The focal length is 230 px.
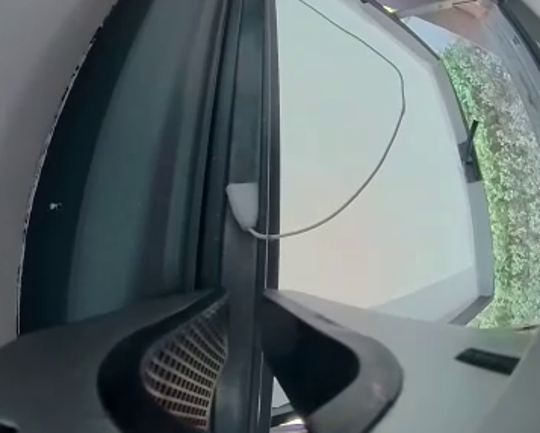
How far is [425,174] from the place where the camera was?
0.451m

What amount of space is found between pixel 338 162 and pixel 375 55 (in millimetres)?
363

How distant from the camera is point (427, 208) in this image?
43.4cm

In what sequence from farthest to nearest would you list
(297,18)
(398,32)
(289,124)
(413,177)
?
(398,32) → (413,177) → (297,18) → (289,124)

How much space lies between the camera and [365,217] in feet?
1.102

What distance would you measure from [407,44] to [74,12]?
2.769 ft

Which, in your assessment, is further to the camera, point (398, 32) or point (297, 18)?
point (398, 32)

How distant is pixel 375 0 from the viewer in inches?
17.08

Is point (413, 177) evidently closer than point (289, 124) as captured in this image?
No

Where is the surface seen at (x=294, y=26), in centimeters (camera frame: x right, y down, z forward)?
(5.3, -34.5, 33.3)

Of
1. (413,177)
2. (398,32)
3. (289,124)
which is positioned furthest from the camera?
(398,32)

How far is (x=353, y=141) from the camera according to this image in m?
0.349

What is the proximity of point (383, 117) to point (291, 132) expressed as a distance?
242 mm

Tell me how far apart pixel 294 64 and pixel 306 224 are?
254 millimetres

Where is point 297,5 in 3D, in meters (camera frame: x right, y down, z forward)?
(0.067, -0.428, 0.350)

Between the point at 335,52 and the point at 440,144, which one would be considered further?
the point at 440,144

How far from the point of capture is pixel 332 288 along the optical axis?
0.929ft

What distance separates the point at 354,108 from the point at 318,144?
0.133 metres

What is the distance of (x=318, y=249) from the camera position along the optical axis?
286 millimetres

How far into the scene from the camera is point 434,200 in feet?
1.495

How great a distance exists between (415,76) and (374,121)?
13.82 inches

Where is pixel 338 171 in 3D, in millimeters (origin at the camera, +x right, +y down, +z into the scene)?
(99, -63, 322)

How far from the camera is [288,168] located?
11.07 inches
